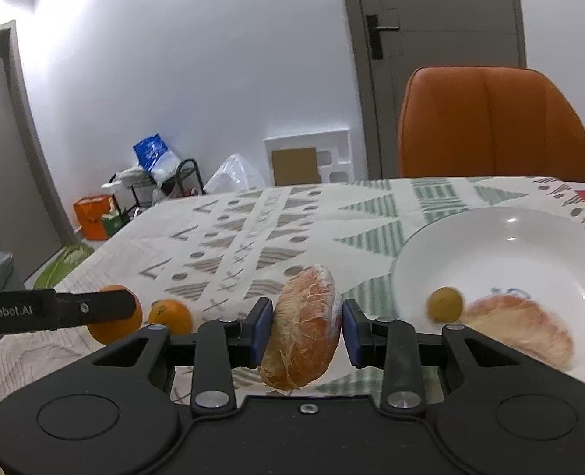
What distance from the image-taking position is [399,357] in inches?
2.92

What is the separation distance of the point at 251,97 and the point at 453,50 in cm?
107.0

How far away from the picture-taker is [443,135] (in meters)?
0.590

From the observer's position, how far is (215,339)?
85 millimetres

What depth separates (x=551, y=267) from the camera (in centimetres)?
22.2

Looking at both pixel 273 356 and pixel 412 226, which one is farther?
pixel 412 226

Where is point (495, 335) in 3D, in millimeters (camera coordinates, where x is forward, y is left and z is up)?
(180, -133, -67)

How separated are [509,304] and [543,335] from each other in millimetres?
35

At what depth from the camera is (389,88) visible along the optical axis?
142.9 cm

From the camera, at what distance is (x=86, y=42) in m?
1.624

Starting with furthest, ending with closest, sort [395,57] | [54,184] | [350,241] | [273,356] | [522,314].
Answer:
[54,184], [395,57], [350,241], [522,314], [273,356]

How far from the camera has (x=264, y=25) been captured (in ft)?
4.603

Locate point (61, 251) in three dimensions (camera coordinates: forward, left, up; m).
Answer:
(2.292, 1.988, -0.135)

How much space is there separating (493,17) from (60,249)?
3440mm

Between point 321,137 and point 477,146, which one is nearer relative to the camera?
point 477,146

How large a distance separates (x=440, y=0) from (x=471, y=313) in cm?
159.4

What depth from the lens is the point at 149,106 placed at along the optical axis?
178.3 centimetres

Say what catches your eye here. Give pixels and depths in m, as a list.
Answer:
- peeled citrus segment [304,328]: 0.115 m
- small yellow-orange fruit [445,304]: 0.206 m
- loose orange [170,317]: 0.246 m
- bench [300,218]: 0.406 m
- white plate [519,218]: 0.254 m
